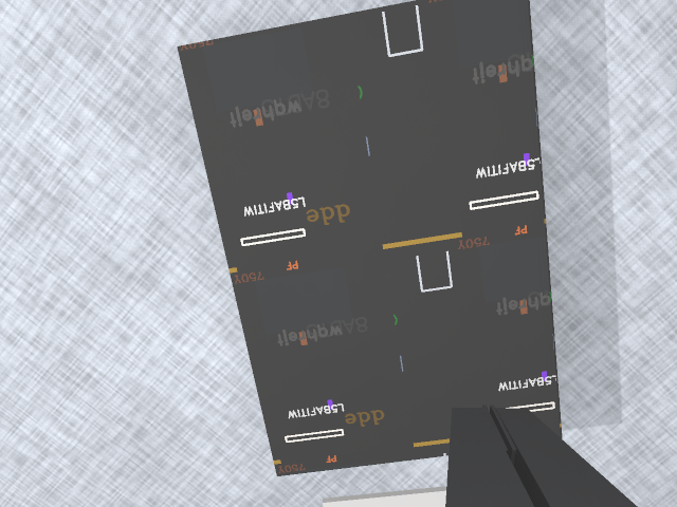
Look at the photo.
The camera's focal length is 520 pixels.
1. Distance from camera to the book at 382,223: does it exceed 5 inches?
yep
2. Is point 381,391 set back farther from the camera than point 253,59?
yep
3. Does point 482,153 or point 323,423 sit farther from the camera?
point 323,423
